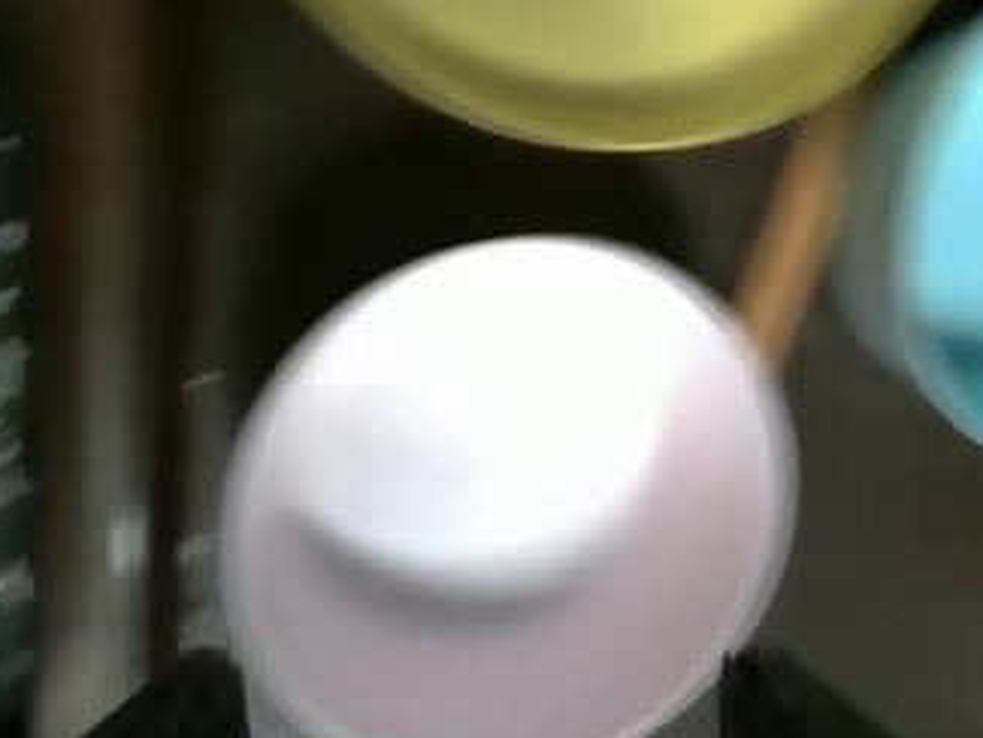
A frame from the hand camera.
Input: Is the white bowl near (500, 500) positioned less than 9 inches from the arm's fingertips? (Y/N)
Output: Y.
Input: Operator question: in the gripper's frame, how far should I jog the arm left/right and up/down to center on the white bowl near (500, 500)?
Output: 0.3 inches to the right and 2.8 inches down.
